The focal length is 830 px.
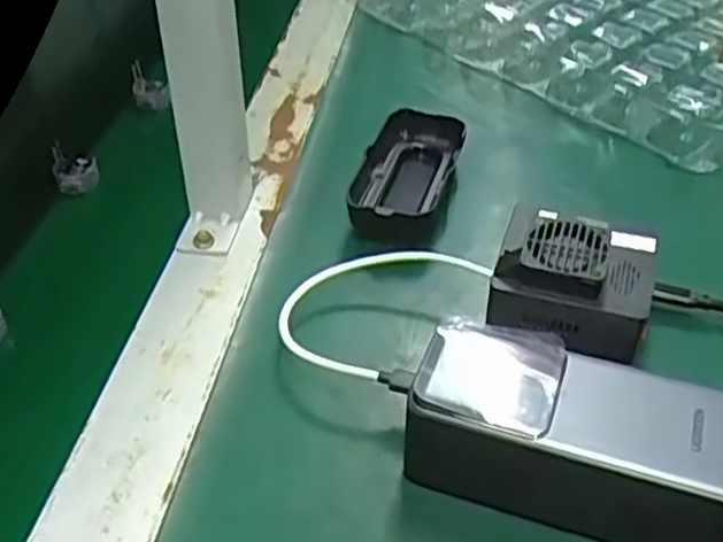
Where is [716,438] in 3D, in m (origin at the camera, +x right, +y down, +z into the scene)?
(0.133, 0.063, 0.306)

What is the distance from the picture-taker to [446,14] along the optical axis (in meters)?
0.63

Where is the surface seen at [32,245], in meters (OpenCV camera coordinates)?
(-0.196, -0.015, 0.499)

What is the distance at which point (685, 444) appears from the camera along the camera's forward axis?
304mm

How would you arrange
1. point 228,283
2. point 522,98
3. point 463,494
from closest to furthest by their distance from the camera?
point 463,494, point 228,283, point 522,98

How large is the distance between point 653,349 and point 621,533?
0.382ft

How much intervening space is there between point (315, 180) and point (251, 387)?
15.8cm

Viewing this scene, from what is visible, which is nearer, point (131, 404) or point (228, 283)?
point (131, 404)

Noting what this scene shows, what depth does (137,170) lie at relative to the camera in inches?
20.42

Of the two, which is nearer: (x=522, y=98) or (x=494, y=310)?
(x=494, y=310)

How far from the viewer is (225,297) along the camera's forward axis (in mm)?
431

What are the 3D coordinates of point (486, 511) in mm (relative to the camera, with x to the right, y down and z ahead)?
(52, 99, 340)

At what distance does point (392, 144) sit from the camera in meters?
0.52

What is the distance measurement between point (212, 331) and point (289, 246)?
69mm

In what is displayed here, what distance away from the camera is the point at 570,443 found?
1.015ft

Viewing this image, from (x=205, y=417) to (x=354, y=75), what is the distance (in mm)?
301

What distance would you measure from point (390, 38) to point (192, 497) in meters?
0.42

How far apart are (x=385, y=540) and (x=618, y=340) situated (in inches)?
5.85

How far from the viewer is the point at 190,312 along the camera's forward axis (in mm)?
427

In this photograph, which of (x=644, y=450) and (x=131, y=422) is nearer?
(x=644, y=450)

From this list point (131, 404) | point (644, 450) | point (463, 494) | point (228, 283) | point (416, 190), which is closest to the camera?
point (644, 450)

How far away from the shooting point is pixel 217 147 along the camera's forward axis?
1.467 feet

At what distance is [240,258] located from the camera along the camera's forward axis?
1.489ft
